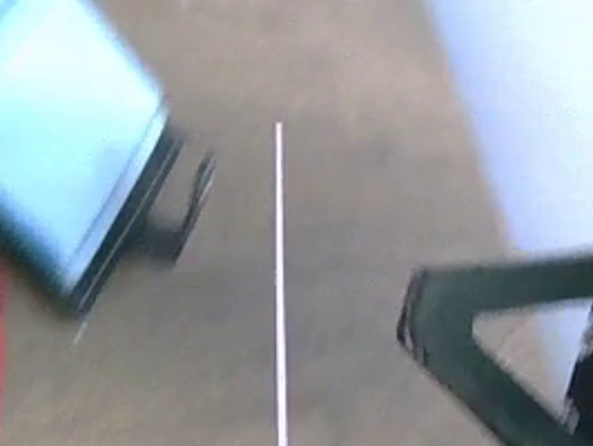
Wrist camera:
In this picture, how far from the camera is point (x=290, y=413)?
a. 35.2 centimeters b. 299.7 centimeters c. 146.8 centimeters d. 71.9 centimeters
a
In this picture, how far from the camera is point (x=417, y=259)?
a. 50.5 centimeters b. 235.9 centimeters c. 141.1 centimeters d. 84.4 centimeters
a
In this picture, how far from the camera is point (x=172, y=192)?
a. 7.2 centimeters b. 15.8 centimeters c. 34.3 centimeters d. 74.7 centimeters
c
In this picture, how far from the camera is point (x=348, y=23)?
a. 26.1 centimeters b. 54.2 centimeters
b
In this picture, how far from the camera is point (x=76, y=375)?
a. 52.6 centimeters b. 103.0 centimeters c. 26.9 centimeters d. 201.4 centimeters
c
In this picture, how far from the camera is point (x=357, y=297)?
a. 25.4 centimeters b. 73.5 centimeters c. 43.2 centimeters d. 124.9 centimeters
c
